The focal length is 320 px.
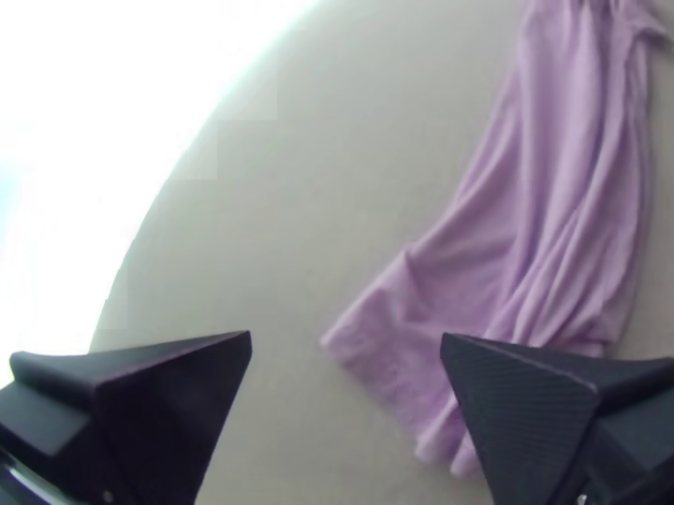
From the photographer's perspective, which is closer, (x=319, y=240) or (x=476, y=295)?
(x=476, y=295)

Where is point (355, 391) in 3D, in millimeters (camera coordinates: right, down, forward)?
(12, 91, 197)

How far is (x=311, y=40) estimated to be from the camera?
32.0 centimetres

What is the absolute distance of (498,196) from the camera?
0.651 feet

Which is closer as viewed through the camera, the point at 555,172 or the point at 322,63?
the point at 555,172

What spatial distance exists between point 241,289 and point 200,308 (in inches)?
1.85

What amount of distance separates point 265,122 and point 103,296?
30.1 cm

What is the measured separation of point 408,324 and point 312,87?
241 millimetres

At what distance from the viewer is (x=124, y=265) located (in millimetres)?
326

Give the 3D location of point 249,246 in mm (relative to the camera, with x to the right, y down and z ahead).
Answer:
(-72, -5, 261)

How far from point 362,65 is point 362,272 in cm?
20.5

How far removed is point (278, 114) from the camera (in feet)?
0.971

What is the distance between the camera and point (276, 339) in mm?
228

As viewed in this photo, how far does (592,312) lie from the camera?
0.500 ft

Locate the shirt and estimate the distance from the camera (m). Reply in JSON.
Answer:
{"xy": [527, 253], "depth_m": 0.182}

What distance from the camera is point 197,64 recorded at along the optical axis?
39.7cm

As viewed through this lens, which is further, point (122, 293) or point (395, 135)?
point (122, 293)

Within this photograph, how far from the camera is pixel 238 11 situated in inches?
15.43
